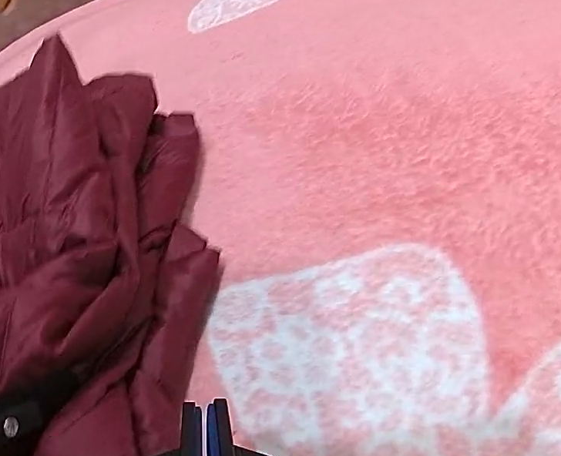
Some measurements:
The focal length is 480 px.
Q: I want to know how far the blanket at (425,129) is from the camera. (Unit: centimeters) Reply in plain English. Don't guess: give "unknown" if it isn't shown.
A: I'd estimate 23.6 cm.
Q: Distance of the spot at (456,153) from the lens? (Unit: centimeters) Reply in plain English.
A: 21.6 cm from the camera.
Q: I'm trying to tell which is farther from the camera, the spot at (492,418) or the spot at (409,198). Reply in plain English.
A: That would be the spot at (409,198).
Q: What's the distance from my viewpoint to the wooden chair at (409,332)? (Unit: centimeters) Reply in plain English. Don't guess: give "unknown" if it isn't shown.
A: unknown
